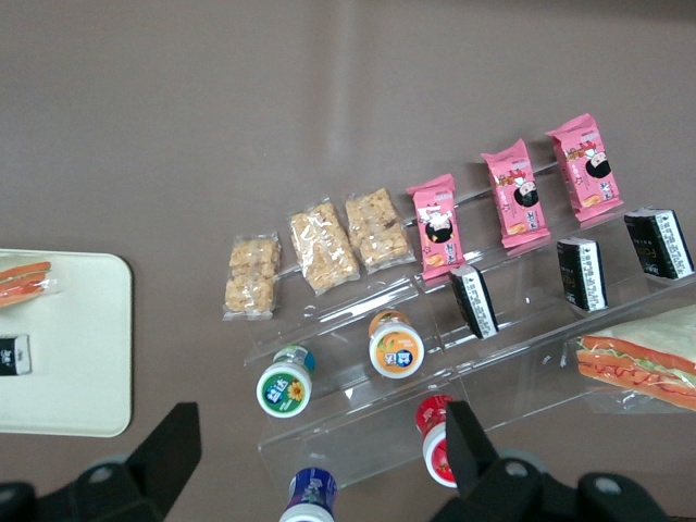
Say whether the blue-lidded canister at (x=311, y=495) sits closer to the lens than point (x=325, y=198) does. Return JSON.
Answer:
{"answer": true}
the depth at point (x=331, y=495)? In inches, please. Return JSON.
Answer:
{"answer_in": 16.7}
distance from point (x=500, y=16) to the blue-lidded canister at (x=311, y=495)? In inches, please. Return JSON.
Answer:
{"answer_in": 24.7}
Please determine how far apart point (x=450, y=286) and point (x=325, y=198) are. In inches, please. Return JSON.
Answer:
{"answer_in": 8.3}
